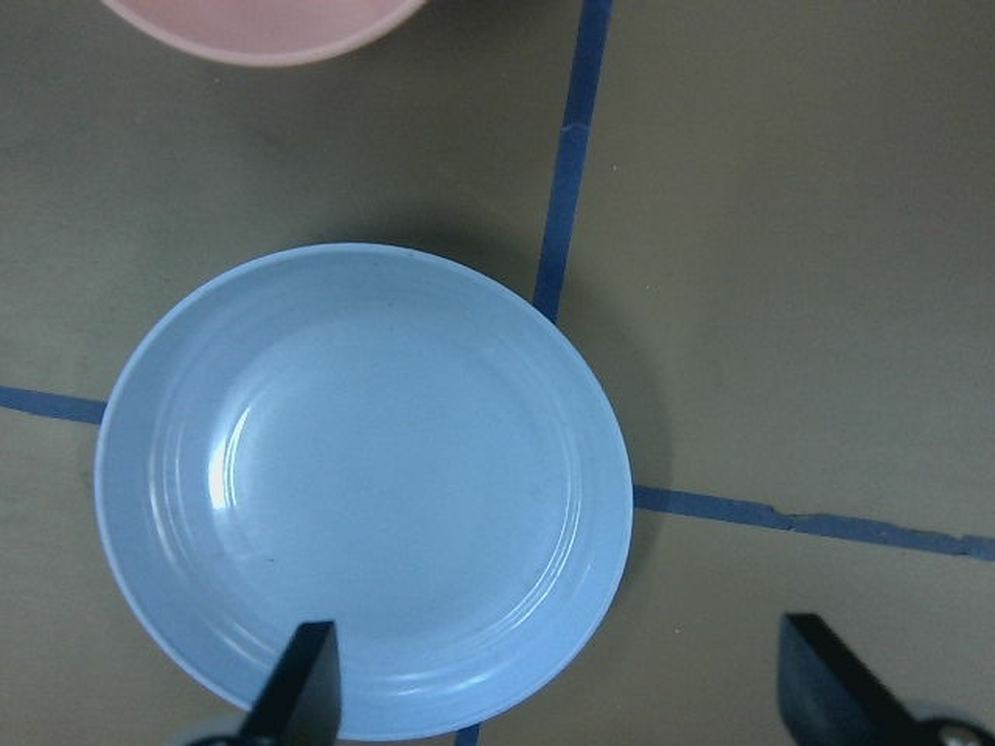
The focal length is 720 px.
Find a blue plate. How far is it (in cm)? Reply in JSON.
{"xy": [353, 435], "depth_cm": 28.1}
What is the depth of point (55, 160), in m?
0.261
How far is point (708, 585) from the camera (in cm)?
29.9
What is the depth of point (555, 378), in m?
0.260
